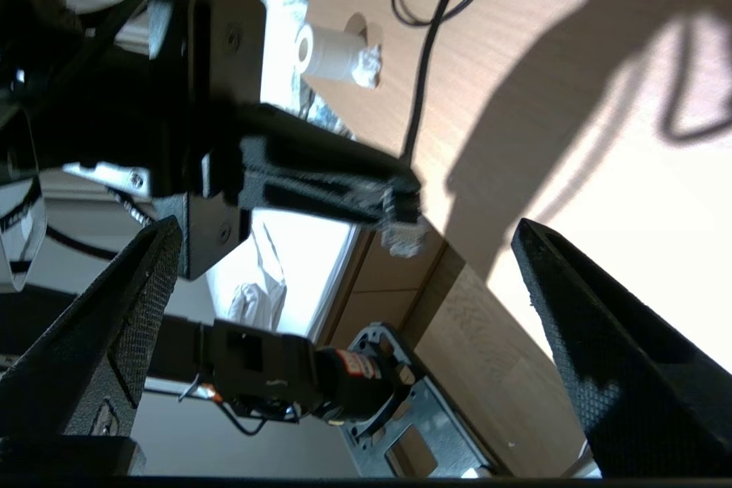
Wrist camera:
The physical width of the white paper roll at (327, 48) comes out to 7 cm.
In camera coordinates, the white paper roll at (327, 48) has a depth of 60 cm.
